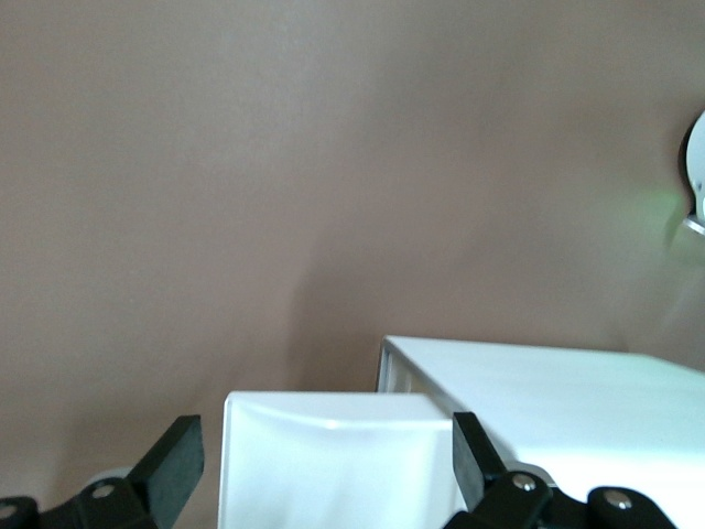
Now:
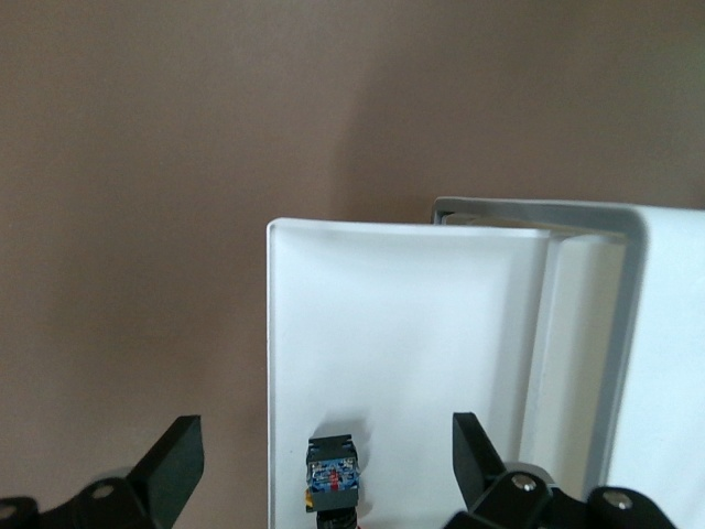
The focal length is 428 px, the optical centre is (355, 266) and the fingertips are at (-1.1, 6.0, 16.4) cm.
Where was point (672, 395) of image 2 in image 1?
out of view
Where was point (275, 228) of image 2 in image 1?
[232, 404]
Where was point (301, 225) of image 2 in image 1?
[253, 407]
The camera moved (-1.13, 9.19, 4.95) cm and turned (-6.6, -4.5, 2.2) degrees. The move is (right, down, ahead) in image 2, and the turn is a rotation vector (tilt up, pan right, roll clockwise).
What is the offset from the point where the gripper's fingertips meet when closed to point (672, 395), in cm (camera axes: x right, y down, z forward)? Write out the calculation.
Same point in image 1: out of view, so can't triangulate
Estimated depth ~ 20.1 cm
Right of the camera ~ 15.1 cm
Down from the camera ~ 6.1 cm
From the fingertips = (right, down, depth) - fingertips = (15.1, 6.1, 20.1) - (-1.1, 6.0, 16.4) = (16.2, 0.1, 3.7) cm
Between the fingers? no
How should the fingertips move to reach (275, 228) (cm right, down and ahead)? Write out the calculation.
Same point in image 1: (232, 404)
Lens distortion: small
Corrected for the turn = (232, 404) rotated by (6.6, 4.5, -2.2) degrees = (275, 353)
Shift in y = 353 - 228 = 125 px
Pixels from centre = 353 - 266 = 87 px
Depth = (focal length * move down - pixels from centre * move ahead) / shift = (428 * 9.19 - 87 * 4.95) / 125 = (3933.32 - 430.65) / 125 = 3502.67 / 125 = 28.0 cm
Right of the camera = (x - centre x) * depth / focal length = (275 - 355) * 28.0 / 428 = -5.2 cm
Down from the camera = (y - centre y) * depth / focal length = (228 - 266) * 28.0 / 428 = -2.5 cm
From the fingertips = (right, down, depth) - fingertips = (-5.2, -2.5, 28.0) - (-1.1, 6.0, 16.4) = (-4.1, -8.5, 11.6) cm
Between the fingers? no
